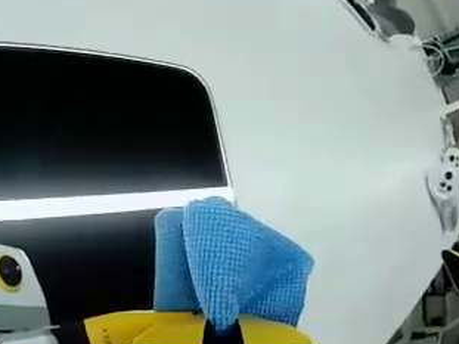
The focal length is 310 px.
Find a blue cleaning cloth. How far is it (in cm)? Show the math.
Pixel: (225, 265)
Opposite edges: (232, 325), (234, 207)
Size in pixels = sqrt((234 - 232)**2 + (325 - 207)**2) = 118 px
Physical size ~ 4.7 cm
Depth = focal length * physical size / size in pixels = 310 * 4.7 / 118 = 12.3 cm
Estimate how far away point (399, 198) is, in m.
0.335
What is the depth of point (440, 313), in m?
1.665
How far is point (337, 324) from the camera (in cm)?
19.8
